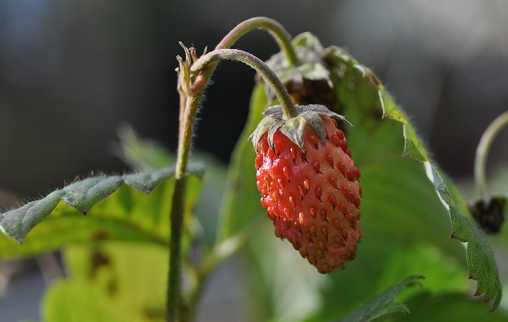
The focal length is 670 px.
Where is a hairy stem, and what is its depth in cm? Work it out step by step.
Position in the image: (186, 131)
Endpoints: (168, 320), (243, 21)
Apparent span = √((243 − 168)² + (320 − 21)²) = 308 px
Actual span ≈ 3.4 cm
Distance = focal length × actual span / apparent span = 670 × 3.4 / 308 = 7.4 cm
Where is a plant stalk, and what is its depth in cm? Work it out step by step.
Position in the image: (259, 68)
Endpoints: (213, 51), (297, 114)
Apparent span = √((297 − 213)² + (114 − 51)²) = 105 px
Actual span ≈ 1.1 cm
Distance = focal length × actual span / apparent span = 670 × 1.1 / 105 = 7.0 cm
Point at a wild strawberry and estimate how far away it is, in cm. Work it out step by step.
Position in the image: (309, 184)
Endpoints: (279, 106), (335, 270)
Apparent span = √((335 − 279)² + (270 − 106)²) = 173 px
Actual span ≈ 1.8 cm
Distance = focal length × actual span / apparent span = 670 × 1.8 / 173 = 7.0 cm
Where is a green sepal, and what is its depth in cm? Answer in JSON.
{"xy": [294, 123], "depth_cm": 6.9}
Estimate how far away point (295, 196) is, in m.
0.069
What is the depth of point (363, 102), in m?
0.088
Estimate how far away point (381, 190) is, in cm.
9.8
